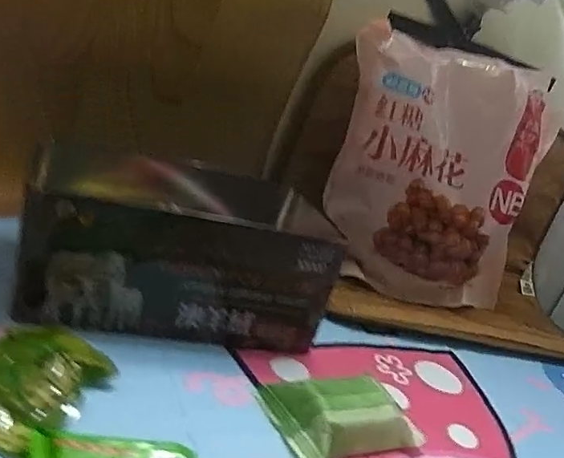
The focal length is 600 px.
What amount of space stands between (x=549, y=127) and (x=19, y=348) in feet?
1.71

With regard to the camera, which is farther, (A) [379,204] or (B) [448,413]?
(A) [379,204]

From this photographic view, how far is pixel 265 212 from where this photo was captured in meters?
0.49

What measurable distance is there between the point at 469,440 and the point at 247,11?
37.9 cm

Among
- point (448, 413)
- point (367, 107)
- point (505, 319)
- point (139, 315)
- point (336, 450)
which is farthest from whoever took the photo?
point (505, 319)

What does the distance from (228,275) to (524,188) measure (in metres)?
0.34

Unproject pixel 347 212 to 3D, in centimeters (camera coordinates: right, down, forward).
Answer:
(5.8, -1.5, 53.4)

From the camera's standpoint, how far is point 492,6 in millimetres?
551

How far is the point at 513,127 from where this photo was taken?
53.7 cm

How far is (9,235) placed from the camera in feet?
1.43

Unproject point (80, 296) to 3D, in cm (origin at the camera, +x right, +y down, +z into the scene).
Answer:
(-11.9, 3.7, 34.0)

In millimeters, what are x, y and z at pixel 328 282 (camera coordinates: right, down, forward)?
(31, 35, 393)

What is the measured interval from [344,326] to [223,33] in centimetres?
26.6

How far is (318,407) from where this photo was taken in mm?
322

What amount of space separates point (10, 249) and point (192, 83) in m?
0.21

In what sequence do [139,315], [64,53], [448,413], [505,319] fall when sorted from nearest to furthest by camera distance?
[139,315], [448,413], [64,53], [505,319]

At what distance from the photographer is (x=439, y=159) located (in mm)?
524

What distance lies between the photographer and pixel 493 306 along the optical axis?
2.015 ft

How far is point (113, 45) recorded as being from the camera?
0.47 metres

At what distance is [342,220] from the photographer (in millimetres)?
537

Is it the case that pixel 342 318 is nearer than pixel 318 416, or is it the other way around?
pixel 318 416

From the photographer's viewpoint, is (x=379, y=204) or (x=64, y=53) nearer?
(x=64, y=53)

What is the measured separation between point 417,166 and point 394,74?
3.31 inches
